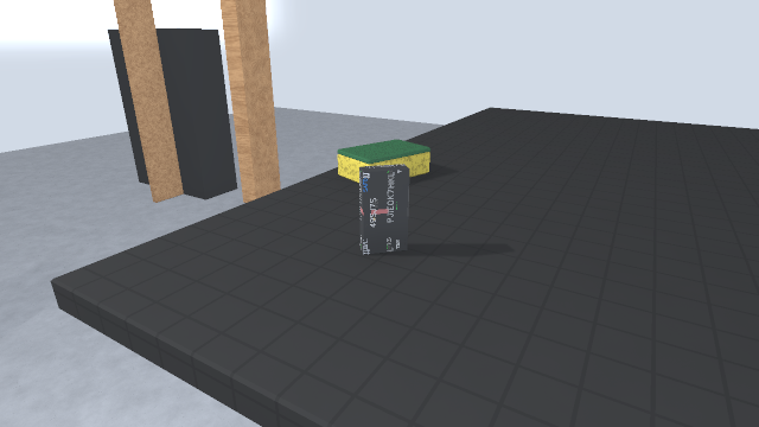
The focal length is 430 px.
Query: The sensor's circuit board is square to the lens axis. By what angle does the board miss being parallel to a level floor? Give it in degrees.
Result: ~68 deg
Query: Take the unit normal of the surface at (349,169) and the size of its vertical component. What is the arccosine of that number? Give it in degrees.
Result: ~90 deg
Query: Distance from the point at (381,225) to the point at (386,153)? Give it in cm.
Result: ~22.3 centimeters
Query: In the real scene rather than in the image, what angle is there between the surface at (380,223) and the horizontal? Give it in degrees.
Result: ~90 deg
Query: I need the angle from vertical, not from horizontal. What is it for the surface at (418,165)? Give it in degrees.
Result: ~0 deg
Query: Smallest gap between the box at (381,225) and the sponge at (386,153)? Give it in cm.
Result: ~17.2 centimeters
